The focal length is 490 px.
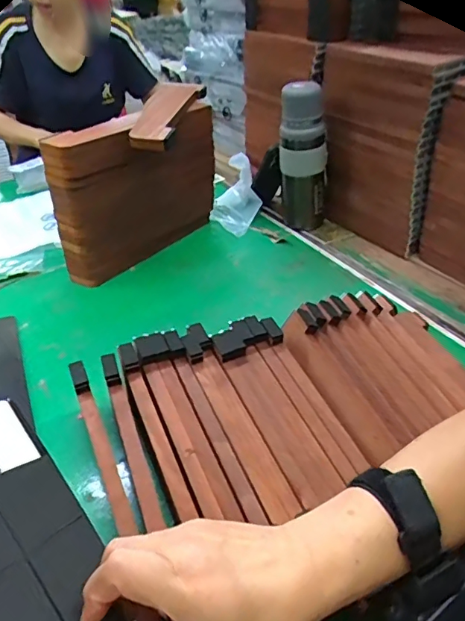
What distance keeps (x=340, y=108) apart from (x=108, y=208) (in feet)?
1.47

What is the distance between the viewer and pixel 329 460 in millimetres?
450

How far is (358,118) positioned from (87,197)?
460 mm

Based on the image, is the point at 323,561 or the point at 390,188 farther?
the point at 390,188

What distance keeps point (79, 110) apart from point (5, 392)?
0.96 metres

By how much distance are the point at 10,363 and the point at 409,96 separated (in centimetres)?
62.6

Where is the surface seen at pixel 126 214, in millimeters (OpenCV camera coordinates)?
(-178, -161, 821)

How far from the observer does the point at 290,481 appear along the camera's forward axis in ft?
1.43

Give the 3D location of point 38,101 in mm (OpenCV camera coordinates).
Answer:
(-504, -543, 1271)

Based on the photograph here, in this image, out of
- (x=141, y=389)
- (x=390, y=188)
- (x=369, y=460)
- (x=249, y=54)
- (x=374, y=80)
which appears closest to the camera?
(x=369, y=460)

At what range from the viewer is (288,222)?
3.141ft

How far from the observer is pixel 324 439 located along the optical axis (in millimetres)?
467

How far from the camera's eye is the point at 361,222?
0.88 meters

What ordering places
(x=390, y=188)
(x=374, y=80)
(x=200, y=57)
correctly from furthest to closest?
(x=200, y=57) → (x=390, y=188) → (x=374, y=80)

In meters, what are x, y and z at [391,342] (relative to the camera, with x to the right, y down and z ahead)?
(0.192, 0.038, 0.589)

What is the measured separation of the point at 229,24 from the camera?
1134 mm

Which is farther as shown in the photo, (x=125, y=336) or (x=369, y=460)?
(x=125, y=336)

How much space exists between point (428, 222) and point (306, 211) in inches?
9.20

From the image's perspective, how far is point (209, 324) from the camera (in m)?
0.71

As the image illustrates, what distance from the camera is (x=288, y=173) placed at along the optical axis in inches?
35.11

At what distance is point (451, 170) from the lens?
69.7 centimetres

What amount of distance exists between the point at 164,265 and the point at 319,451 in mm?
495
